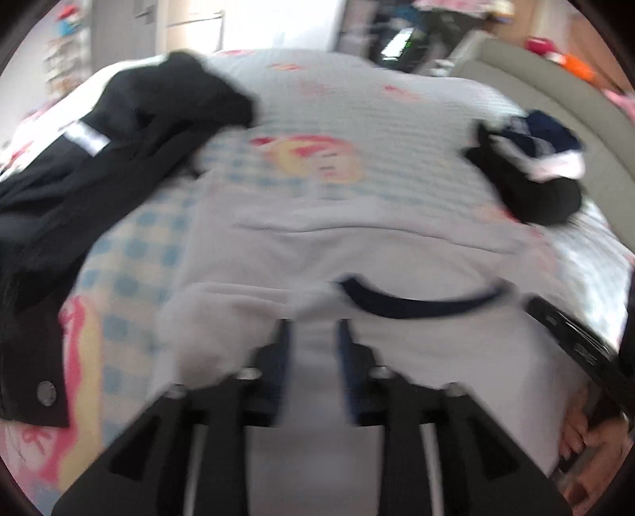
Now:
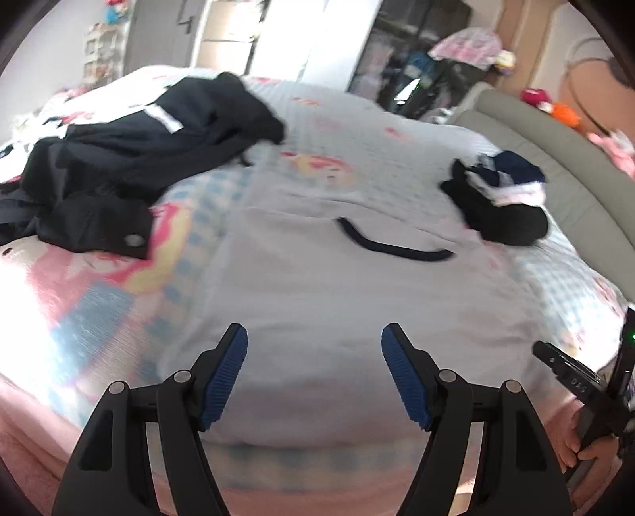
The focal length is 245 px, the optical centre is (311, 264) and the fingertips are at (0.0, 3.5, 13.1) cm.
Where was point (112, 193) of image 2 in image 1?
[14, 301]
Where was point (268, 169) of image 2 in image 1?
[227, 176]
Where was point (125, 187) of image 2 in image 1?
[31, 280]
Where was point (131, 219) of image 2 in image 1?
[35, 354]
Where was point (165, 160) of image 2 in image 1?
[80, 208]
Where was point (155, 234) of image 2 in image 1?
[67, 373]
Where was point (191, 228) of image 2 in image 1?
[103, 357]
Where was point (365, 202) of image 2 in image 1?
[382, 218]
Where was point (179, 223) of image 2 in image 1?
[88, 349]
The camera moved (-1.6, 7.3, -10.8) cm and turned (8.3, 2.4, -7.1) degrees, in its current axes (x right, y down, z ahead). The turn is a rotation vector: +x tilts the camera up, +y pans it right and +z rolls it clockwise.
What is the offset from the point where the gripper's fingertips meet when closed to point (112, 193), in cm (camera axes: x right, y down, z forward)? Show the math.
Same point in image 1: (14, 301)
Lens distortion: too large to triangulate
Estimated depth ≈ 15.7 cm
Right of the camera ≈ -17.6 cm
Down from the camera ≈ -6.3 cm
From the fingertips = (right, down, depth) - fingertips = (-17.6, -6.3, 15.7) - (0.0, 3.5, 13.1) = (-17.6, -9.8, 2.6) cm
Between the fingers? no
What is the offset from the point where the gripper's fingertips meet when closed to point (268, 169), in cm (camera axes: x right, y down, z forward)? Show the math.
Same point in image 1: (227, 176)
Lens distortion: small
With the camera's turn undone = (227, 176) rotated by (-8.3, -2.4, 7.1) degrees = (228, 203)
Disparity in x = 228 - 268 = -40 px
Pixels from centre = 228 - 311 = -83 px
Depth = (focal length · move right - pixels from centre · move ahead) / disparity = (245 · (-1.6) - (-83) · (-10.8)) / (-40) = (-392 - 896.4) / (-40) = -1288.4 / (-40) = 32.2 cm
Right of the camera ≈ -6.0 cm
Down from the camera ≈ -13.2 cm
From the fingertips = (right, down, depth) - fingertips = (-6.0, -13.2, 32.2) - (0.0, 3.5, 13.1) = (-6.0, -16.7, 19.1) cm
Between the fingers? no
